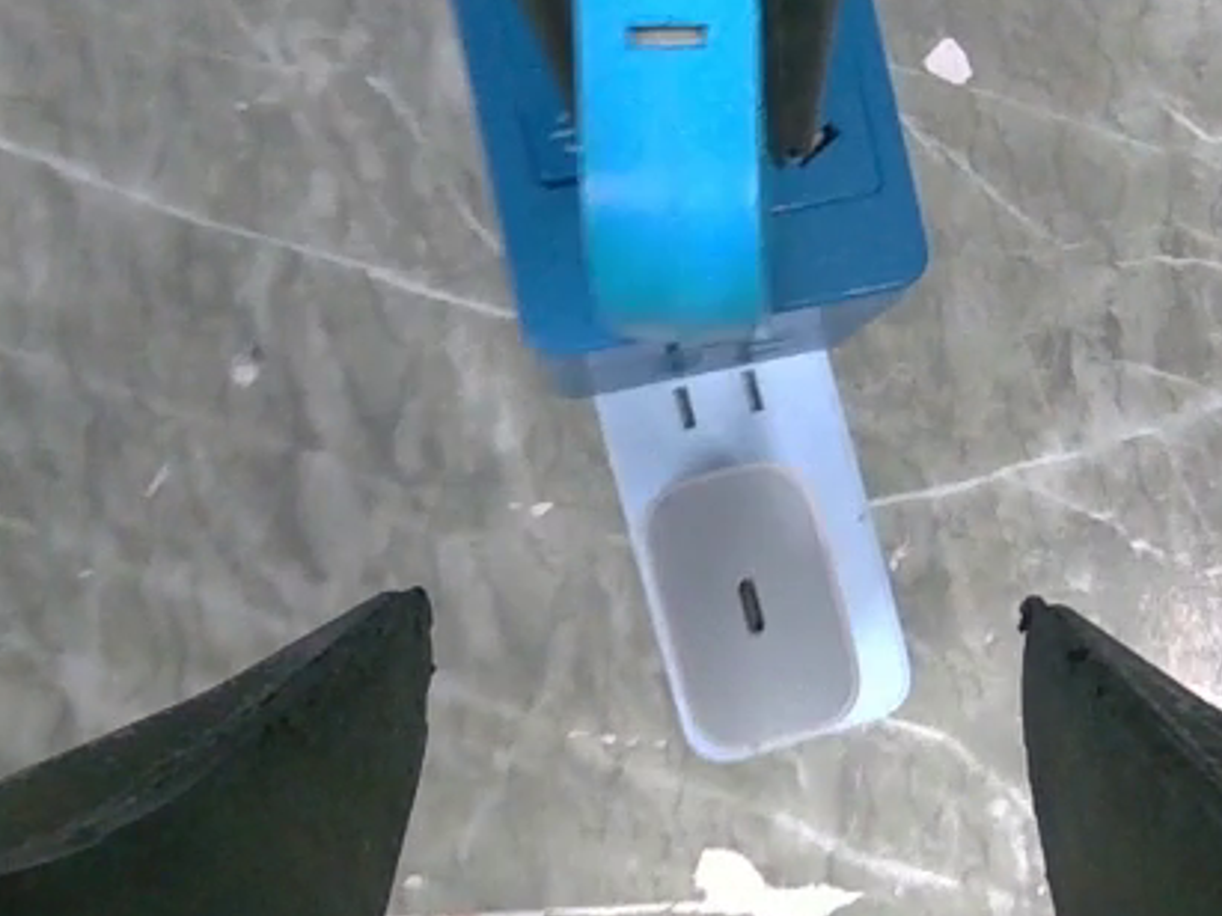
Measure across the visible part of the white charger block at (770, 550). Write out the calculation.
Physical size ≈ 4.4 cm
Opposite edges: (642, 585), (872, 523)
Size in pixels = √((872 - 642)² + (585 - 523)²) = 238 px
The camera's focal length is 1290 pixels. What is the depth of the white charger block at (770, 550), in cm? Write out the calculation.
Distance from the camera = focal length × physical size / size in pixels = 1290 × 4.4 / 238 = 23.8 cm
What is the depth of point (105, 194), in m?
0.27
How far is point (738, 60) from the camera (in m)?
0.12
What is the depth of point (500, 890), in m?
0.27
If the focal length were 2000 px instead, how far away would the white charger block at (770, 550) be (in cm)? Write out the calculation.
Distance from the camera = focal length × physical size / size in pixels = 2000 × 4.4 / 238 = 37.0 cm
